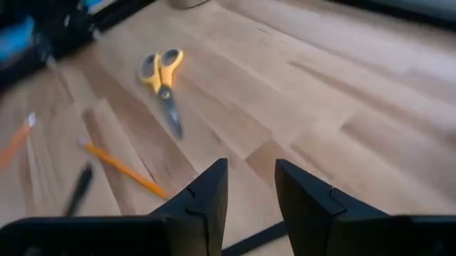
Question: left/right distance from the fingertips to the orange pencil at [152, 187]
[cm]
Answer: left: 9.7 cm

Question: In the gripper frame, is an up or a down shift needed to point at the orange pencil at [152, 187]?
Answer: down

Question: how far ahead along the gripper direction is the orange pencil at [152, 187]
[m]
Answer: around 0.115 m

